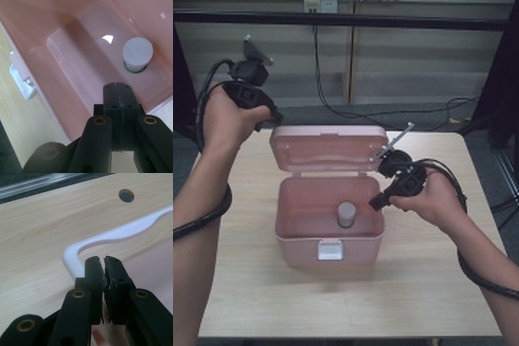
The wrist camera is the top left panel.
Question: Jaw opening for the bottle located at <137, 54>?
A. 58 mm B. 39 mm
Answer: B

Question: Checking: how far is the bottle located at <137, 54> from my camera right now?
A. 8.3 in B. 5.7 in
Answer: A

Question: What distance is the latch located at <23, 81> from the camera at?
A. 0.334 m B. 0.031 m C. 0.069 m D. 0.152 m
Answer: D

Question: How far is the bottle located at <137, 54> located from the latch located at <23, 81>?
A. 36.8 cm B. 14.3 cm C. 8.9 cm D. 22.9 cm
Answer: B

